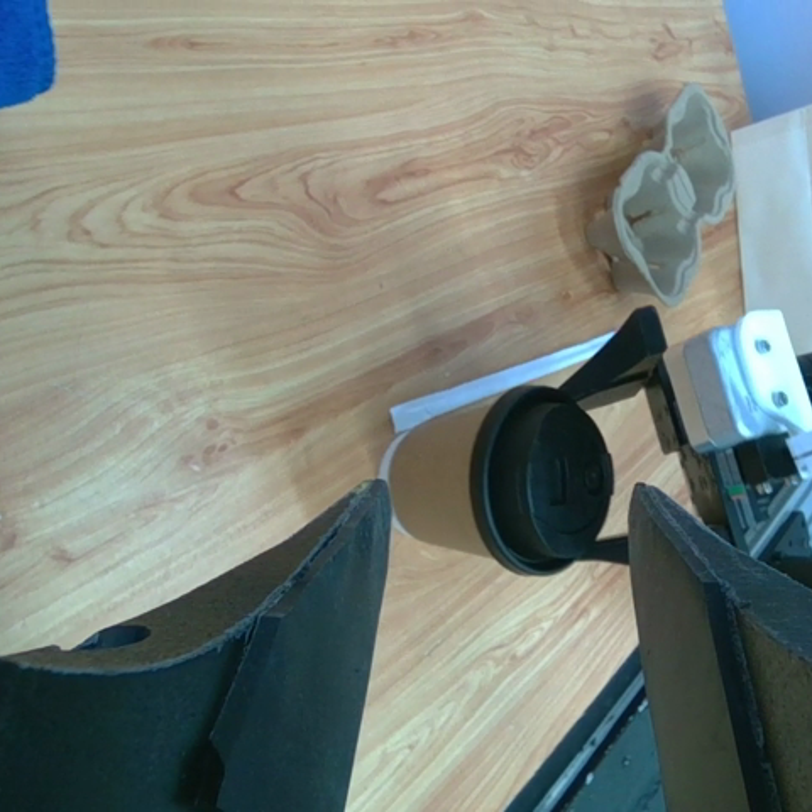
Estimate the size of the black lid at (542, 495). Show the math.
Actual span ≈ 8.5 cm
Edge pixels: (542, 388), (542, 572)
Span in the image = 572 - 388 = 184 px
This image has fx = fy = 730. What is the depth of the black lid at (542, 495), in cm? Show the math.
Depth = focal length × actual span / span in the image = 730 × 8.5 / 184 = 33.7 cm
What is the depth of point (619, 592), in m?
0.539
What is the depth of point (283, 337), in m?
0.353
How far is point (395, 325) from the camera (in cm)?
40.4
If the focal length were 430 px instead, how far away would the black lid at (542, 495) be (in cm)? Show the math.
Depth = focal length × actual span / span in the image = 430 × 8.5 / 184 = 19.9 cm
